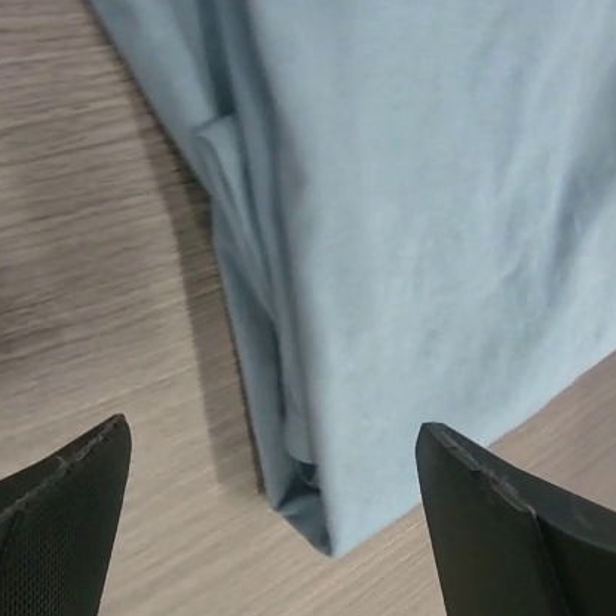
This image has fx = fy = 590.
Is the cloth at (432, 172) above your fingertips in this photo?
yes
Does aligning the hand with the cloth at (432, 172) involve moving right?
yes
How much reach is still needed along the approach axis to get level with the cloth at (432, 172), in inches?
3.4 inches
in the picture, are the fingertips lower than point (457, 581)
no
